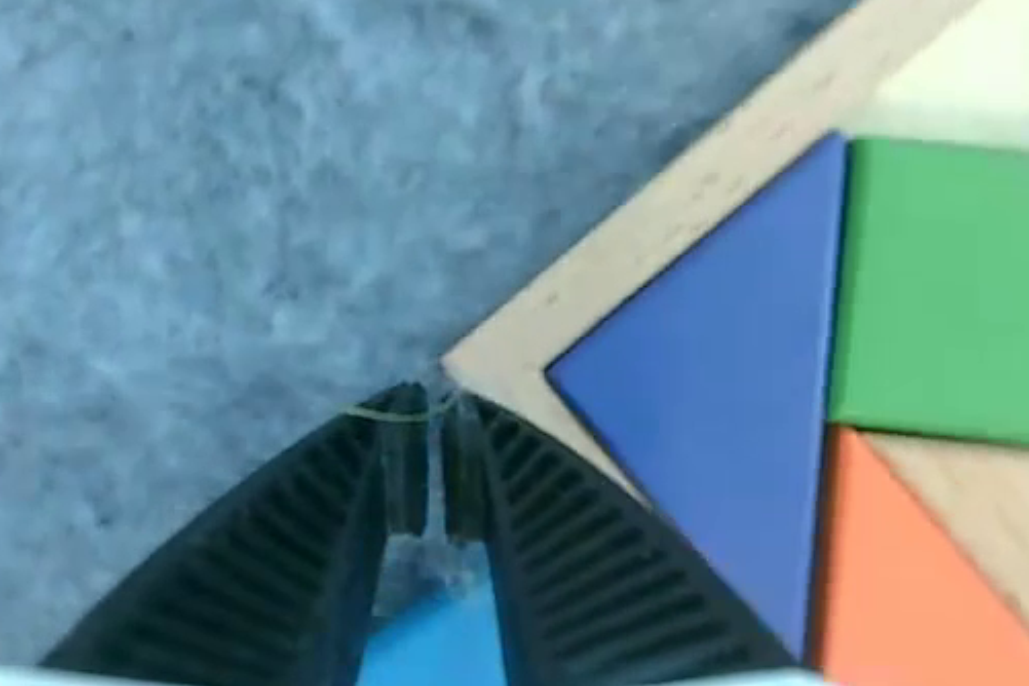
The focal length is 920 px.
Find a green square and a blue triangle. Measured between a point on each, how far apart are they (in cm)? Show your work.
Green square: at (976, 288), depth ≈ 11.2 cm
Blue triangle: at (719, 364), depth ≈ 11.4 cm
Difference across the image ≈ 3.2 cm
Depth difference = 11.4 - 11.2 = 0.2 cm
Total distance = √(difference across the image² + depth difference²) = √(3.2² + 0.2²) = 3.2 cm
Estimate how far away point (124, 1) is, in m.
0.123
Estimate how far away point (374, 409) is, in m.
0.118
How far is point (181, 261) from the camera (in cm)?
12.5
